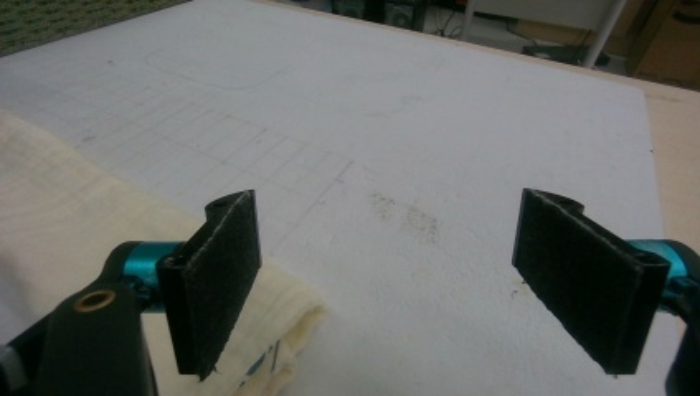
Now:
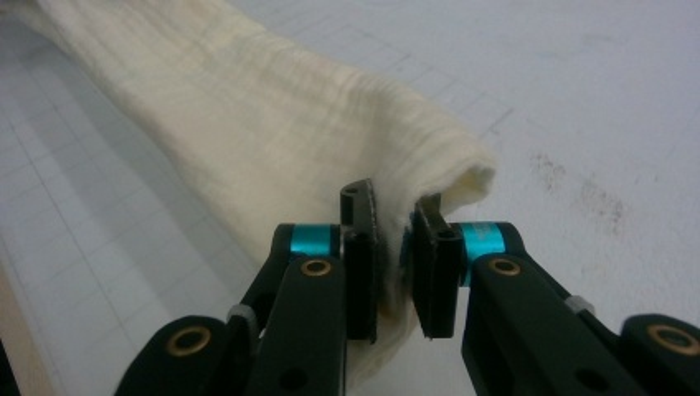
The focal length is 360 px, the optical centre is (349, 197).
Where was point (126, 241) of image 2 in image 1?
out of view
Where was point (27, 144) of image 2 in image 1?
out of view
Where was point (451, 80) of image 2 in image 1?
[302, 144]
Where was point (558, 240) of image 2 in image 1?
[393, 256]
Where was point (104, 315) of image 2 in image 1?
out of view
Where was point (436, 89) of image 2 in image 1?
[291, 154]
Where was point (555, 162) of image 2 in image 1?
[387, 197]
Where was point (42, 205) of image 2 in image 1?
out of view
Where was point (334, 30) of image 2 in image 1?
[198, 115]
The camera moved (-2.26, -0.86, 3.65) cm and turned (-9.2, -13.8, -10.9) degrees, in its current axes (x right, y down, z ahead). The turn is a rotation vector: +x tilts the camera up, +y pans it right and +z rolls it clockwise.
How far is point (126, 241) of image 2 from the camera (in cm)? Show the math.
Same point in image 1: out of view, so can't triangulate
Depth by eye ~ 15.8 cm
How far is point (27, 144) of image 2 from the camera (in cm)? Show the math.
Same point in image 1: out of view, so can't triangulate
Depth by eye ~ 19.7 cm
